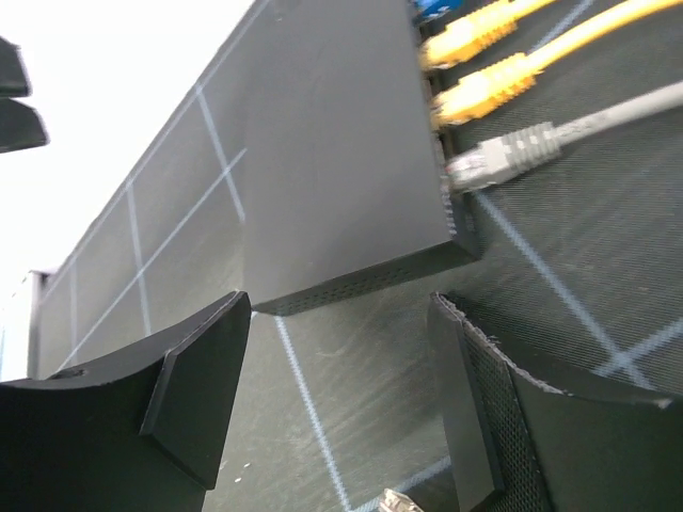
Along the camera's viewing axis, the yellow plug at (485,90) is 15 cm out.
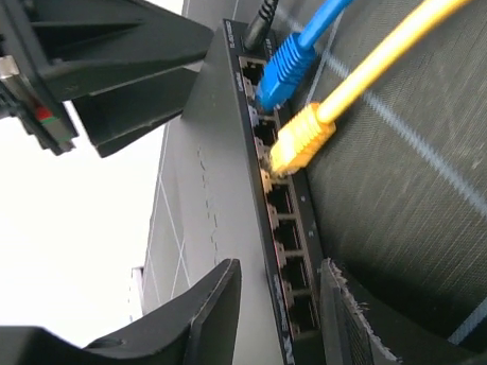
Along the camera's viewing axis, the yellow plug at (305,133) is 14 cm out.
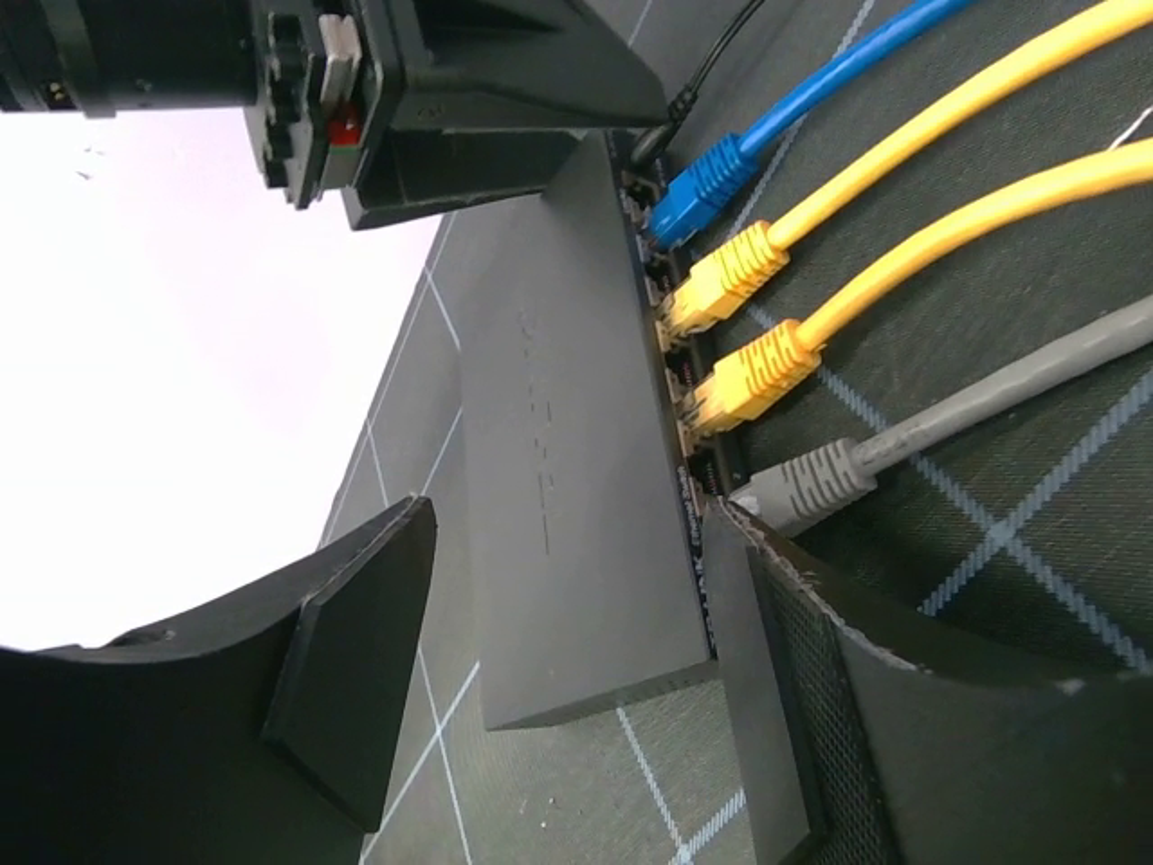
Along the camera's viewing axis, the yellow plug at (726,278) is 17 cm out.
